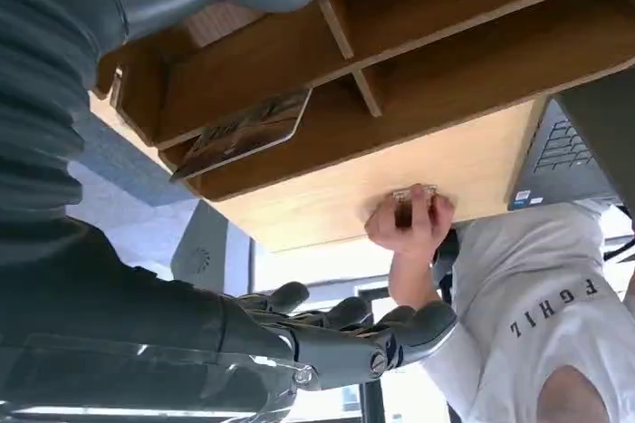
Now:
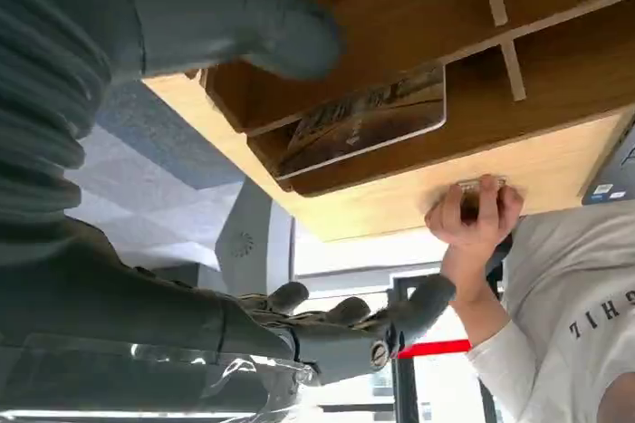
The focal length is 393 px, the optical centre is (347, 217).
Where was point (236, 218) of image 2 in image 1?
[193, 234]
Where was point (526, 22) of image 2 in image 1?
[368, 55]
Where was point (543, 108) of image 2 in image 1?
[397, 123]
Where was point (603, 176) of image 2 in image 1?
[520, 183]
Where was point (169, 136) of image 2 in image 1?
[123, 153]
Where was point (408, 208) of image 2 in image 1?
[349, 218]
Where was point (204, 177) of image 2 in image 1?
[159, 194]
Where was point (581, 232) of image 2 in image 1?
[518, 237]
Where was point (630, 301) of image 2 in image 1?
[563, 299]
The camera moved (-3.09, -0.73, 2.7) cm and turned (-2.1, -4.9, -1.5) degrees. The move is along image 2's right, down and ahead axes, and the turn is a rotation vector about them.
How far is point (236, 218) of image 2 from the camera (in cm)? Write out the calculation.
In image 1: (193, 234)
Lens distortion: small
Corrected for the turn = (193, 234) rotated by (2.1, 4.9, 1.5) degrees = (231, 216)
Parallax in x = 231 - 236 = -5 px, too small to triangulate
Estimated depth: about 128.3 cm
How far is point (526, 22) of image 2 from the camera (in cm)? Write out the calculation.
In image 1: (368, 55)
Lens distortion: small
Corrected for the turn = (368, 55) rotated by (2.1, 4.9, 1.5) degrees = (407, 37)
Parallax in x = 407 - 526 = -119 px
Pixels from centre = 407 - 347 = 60 px
Depth = (focal length * move right - pixels from centre * move ahead) / parallax = (393 * (-3.09) - 60 * 2.7) / (-119) = (-1214.37 - 162) / (-119) = -1376.37 / (-119) = 11.6 cm
